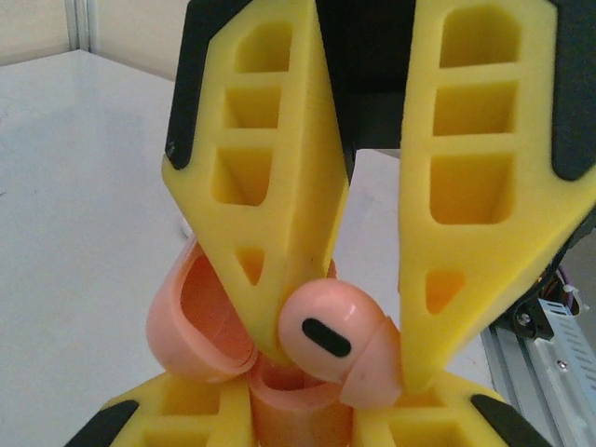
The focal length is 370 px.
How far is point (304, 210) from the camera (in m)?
0.063
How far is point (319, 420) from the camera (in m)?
0.063
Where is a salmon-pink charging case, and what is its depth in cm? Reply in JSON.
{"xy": [197, 335], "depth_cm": 6.1}
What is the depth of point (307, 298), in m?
0.053
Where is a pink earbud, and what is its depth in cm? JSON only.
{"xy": [338, 335], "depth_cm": 5.1}
